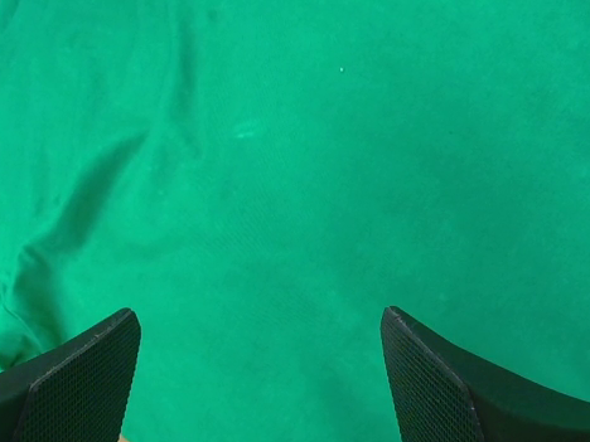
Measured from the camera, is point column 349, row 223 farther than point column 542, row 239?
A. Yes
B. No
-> A.
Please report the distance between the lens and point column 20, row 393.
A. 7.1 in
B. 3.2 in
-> B.
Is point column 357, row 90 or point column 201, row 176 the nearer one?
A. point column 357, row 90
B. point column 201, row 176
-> A.
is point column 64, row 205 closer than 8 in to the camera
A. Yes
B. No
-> B.
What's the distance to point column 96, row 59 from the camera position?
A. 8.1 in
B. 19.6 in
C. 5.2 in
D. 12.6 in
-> D.
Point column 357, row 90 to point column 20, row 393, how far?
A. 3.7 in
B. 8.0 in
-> B.
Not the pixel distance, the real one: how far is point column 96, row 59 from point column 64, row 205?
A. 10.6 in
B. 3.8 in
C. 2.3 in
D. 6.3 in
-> B.
